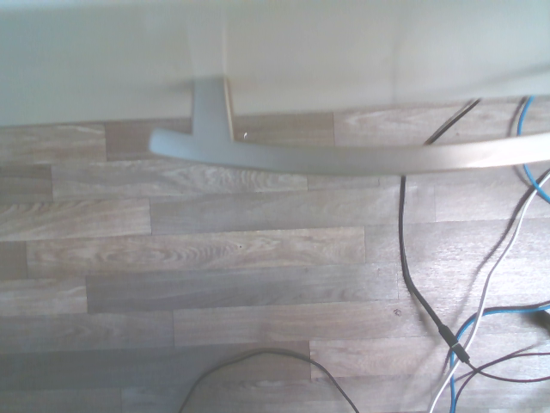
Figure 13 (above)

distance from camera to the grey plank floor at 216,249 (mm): 906
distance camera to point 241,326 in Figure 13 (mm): 912
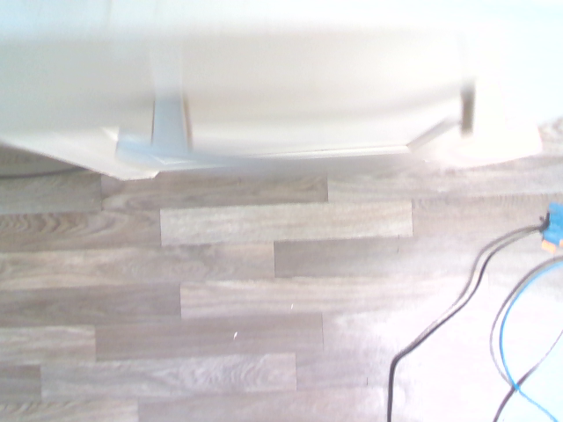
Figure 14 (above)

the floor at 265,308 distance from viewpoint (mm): 928
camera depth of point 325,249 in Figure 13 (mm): 902
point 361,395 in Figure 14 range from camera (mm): 931
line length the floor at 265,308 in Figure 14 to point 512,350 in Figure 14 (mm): 434
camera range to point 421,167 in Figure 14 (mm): 933
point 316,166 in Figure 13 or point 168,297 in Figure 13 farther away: point 168,297 in Figure 13
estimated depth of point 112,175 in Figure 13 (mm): 904
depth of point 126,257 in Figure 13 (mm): 911
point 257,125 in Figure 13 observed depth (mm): 892
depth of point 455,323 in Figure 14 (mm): 931
